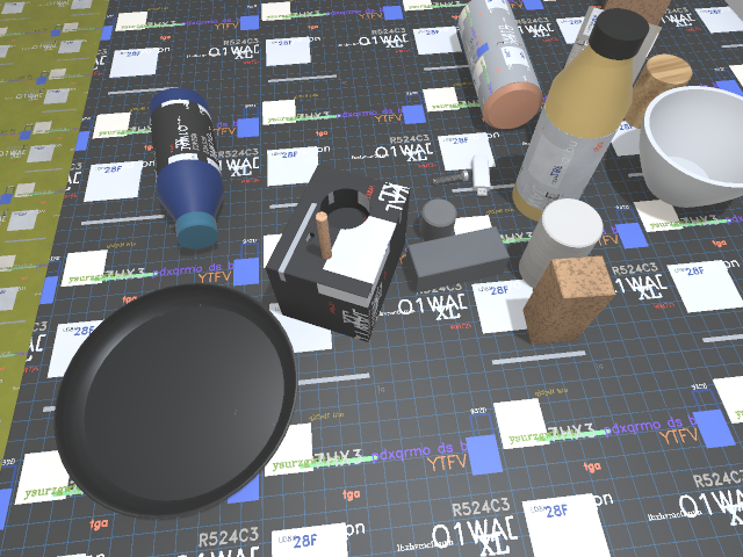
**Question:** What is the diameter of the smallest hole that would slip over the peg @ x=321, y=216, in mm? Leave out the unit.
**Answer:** 7

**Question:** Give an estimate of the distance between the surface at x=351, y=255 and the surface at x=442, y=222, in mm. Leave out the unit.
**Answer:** 99

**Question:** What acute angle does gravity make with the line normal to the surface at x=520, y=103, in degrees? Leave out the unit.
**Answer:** 90

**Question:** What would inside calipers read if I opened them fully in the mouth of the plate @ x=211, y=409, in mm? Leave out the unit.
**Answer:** 156

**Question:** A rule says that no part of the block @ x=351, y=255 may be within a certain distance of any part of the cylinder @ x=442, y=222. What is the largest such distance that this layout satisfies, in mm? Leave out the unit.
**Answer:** 15

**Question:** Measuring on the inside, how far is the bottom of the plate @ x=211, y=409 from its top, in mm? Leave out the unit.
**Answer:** 15

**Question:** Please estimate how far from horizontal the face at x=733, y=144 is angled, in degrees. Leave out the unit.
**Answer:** 65

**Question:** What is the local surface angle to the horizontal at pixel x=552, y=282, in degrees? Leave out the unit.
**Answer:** 89

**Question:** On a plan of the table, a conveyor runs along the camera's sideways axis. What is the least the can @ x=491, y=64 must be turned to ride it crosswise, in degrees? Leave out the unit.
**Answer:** 5

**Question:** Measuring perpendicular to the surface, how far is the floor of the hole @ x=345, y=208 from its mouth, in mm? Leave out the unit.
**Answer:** 22

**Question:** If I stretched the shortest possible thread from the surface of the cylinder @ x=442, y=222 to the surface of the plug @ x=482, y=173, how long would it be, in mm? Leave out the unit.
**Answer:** 37

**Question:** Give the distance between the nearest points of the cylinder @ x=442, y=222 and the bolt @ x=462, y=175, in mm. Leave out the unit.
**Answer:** 33

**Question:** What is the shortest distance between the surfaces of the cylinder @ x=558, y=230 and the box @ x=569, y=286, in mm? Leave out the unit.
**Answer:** 12

